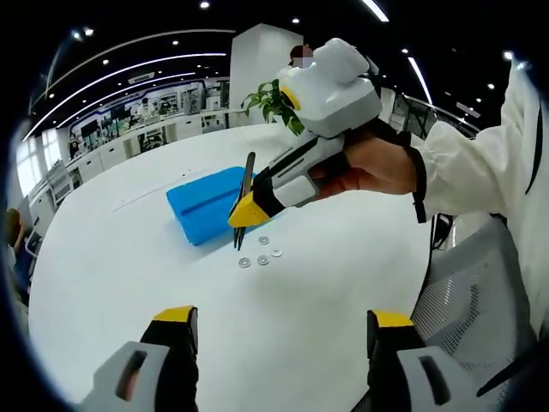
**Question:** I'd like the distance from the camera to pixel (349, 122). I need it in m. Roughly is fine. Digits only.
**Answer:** 0.11

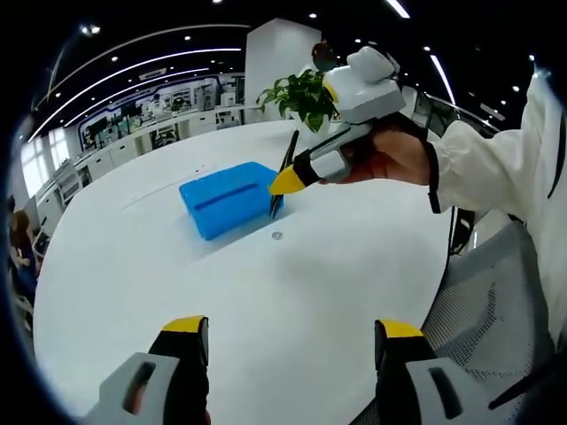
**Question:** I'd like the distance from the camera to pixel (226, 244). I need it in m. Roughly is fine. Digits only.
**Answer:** 0.26

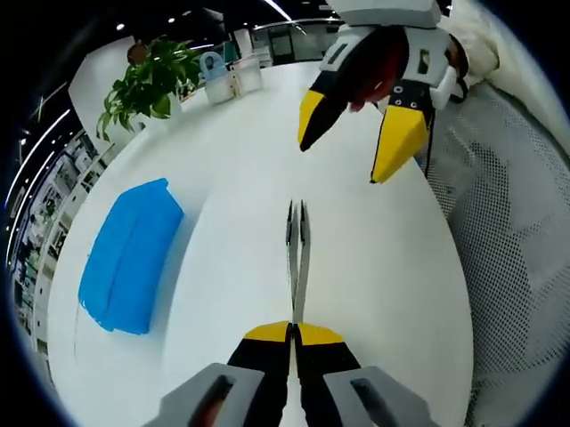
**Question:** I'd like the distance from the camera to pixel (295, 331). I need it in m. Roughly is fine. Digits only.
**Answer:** 0.09

